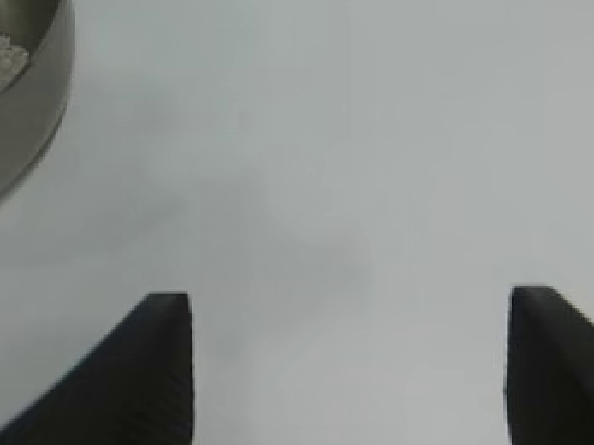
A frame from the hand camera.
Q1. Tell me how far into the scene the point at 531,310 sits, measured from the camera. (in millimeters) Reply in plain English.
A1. The point at 531,310 has a depth from the camera of 109 mm.

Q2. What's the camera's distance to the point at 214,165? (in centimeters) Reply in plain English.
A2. The range from the camera to the point at 214,165 is 41.7 cm.

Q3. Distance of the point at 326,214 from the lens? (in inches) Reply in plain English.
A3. Seen from the camera, the point at 326,214 lies at a depth of 15.6 in.

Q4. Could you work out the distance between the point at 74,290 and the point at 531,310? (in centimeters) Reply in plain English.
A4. Measured in 3D, the distance from the point at 74,290 to the point at 531,310 is 30.5 cm.

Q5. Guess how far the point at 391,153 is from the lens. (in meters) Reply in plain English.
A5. In camera coordinates, the point at 391,153 has a depth of 0.412 m.

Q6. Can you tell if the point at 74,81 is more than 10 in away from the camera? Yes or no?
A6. Yes

